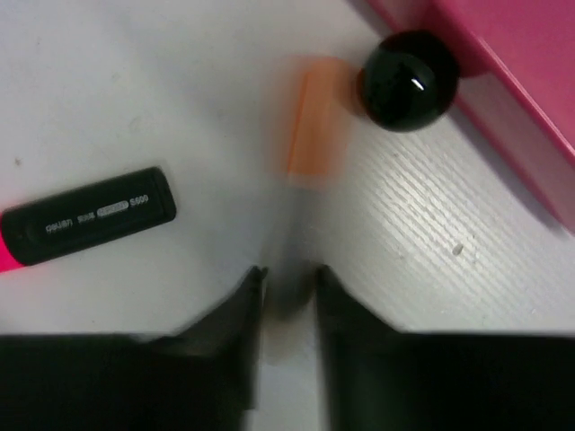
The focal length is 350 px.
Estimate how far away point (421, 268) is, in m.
0.14
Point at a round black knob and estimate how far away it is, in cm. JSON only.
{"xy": [410, 75], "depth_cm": 10.0}
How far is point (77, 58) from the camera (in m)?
0.15
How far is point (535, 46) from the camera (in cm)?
8.3
